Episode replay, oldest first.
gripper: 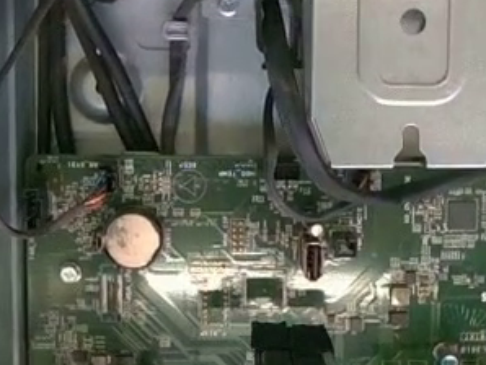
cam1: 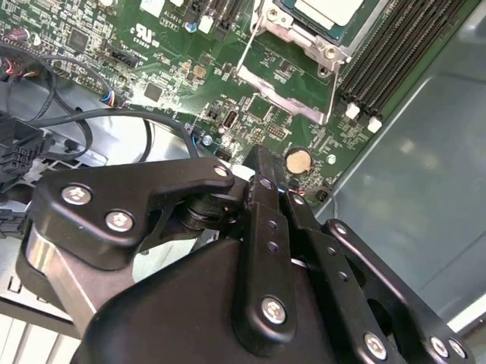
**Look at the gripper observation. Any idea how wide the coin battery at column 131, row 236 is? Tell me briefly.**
Looks like 0.8 in.

